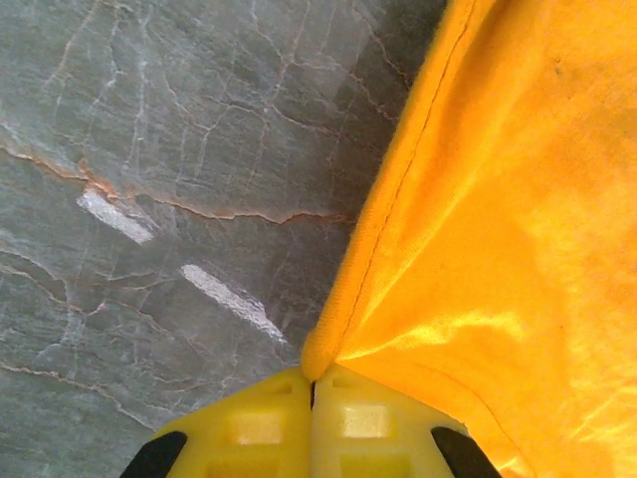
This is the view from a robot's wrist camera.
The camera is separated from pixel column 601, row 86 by 4.6 inches.
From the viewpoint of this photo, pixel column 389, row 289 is 5.3 inches away.
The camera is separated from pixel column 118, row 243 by 4.8 inches.
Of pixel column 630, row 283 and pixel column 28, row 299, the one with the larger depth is pixel column 630, row 283.
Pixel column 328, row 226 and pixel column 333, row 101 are 1.6 inches apart.
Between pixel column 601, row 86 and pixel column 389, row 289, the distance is 3.5 inches.
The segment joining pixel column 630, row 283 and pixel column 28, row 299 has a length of 8.5 inches.
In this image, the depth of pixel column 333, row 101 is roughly 4.6 inches.
